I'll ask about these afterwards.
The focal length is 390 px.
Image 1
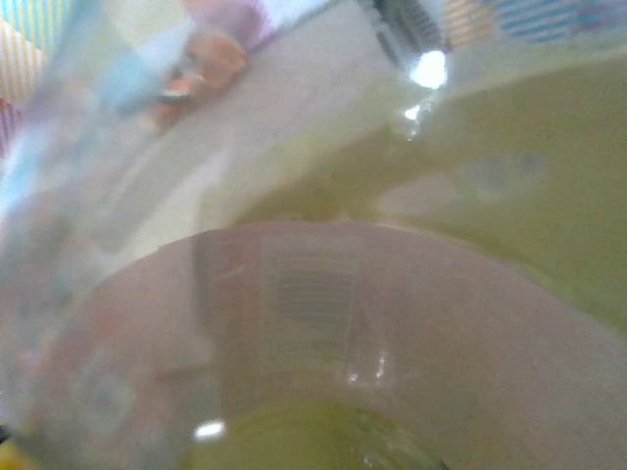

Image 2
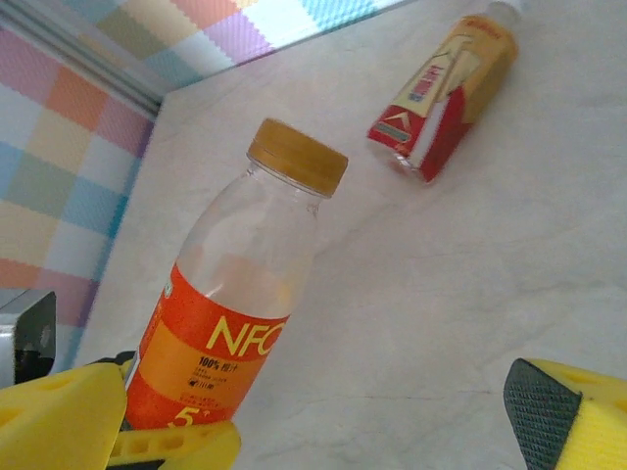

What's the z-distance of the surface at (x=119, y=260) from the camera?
The depth is 64.9cm.
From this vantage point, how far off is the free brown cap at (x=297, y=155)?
Maybe 14.8cm.
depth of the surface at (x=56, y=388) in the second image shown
Estimated at 7.6cm.
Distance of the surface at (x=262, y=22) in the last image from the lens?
It's about 54.9cm away.
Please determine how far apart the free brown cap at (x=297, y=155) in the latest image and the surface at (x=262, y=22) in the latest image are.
Roughly 49.1cm.
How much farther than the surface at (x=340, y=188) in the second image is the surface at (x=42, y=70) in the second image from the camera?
Around 22.2cm, I think.
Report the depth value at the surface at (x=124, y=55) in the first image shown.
Depth: 49.0cm.
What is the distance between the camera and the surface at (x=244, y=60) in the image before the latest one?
I'd estimate 52.0cm.
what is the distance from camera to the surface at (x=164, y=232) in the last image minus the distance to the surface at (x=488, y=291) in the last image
I'd say 29.4cm.
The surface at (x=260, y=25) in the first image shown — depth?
It's roughly 51.5cm from the lens.
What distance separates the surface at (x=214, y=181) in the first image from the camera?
Approximately 46.7cm.
